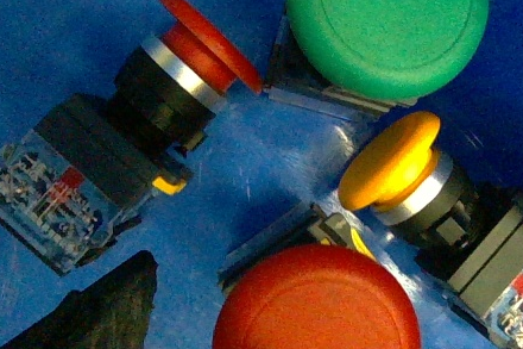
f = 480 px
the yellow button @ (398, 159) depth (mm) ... 126
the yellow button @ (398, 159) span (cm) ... 3.5
